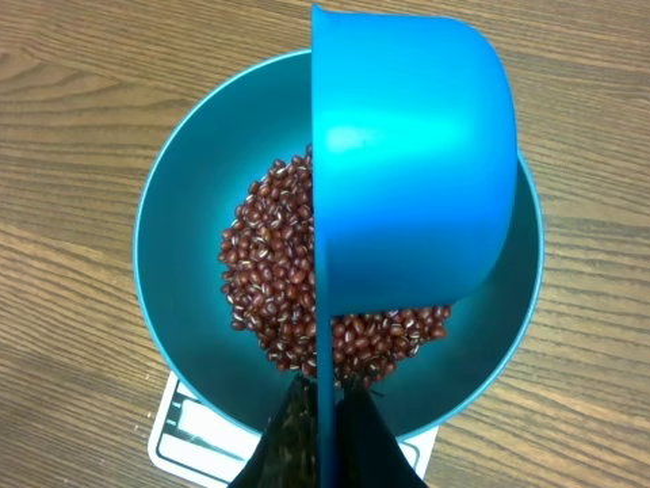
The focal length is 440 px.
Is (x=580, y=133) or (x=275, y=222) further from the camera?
(x=580, y=133)

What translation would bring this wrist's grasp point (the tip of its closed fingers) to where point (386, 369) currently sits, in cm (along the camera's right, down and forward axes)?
(2.7, 2.7, 12.1)

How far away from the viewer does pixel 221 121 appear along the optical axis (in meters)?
0.207

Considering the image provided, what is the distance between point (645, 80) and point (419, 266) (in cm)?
28.9

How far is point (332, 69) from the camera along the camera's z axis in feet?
0.299

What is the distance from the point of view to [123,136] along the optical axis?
309 mm

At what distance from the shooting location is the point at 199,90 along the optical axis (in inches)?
12.23

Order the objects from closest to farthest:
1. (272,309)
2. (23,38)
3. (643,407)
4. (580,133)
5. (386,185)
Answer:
1. (386,185)
2. (272,309)
3. (643,407)
4. (580,133)
5. (23,38)

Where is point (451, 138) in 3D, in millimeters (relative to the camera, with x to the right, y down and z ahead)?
(27, -22, 91)

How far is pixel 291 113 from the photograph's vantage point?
0.225 m

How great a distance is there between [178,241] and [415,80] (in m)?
0.152

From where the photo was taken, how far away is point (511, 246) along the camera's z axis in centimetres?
18.6

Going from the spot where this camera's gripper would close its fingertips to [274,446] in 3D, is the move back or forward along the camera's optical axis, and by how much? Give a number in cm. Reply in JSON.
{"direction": "back", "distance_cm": 3.1}

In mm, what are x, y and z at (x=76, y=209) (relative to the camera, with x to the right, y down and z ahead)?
(-168, -24, 302)

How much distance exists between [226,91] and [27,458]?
0.255 m

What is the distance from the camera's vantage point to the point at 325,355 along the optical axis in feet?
0.245

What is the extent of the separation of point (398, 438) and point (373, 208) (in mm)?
107

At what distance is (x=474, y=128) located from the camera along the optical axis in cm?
9.1

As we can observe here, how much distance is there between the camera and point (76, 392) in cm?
27.9

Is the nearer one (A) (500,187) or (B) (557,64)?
(A) (500,187)

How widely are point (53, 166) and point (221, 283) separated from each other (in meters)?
0.171

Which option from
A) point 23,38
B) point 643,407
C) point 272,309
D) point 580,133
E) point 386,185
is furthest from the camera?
point 23,38

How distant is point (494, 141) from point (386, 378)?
0.151 meters

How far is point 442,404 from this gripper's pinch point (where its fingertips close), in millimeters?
91

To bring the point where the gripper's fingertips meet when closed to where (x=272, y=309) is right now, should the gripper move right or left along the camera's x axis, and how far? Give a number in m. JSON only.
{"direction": "left", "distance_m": 0.029}

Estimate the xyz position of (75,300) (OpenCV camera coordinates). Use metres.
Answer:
(-0.162, 0.036, 0.290)

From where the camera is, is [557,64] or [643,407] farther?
[557,64]
